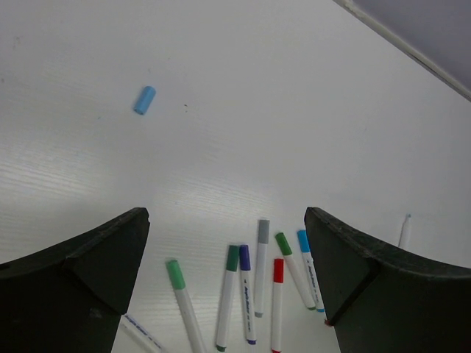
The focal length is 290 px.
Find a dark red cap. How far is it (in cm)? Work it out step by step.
Pixel: (278, 270)
Endpoints: (278, 258), (278, 282)
Span in the image = 282 - 258 = 24 px
Physical span ≈ 3.1 cm
Distance = focal length · physical span / span in the image = 290 · 3.1 / 24 = 37.5 cm
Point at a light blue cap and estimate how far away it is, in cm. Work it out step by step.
Pixel: (148, 93)
Endpoints: (137, 113), (151, 86)
Span in the image = √((151 - 137)² + (113 - 86)²) = 30 px
Physical span ≈ 3.3 cm
Distance = focal length · physical span / span in the image = 290 · 3.3 / 30 = 31.9 cm
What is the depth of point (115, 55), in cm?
30.1
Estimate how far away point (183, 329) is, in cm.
31.6
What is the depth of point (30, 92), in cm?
26.2
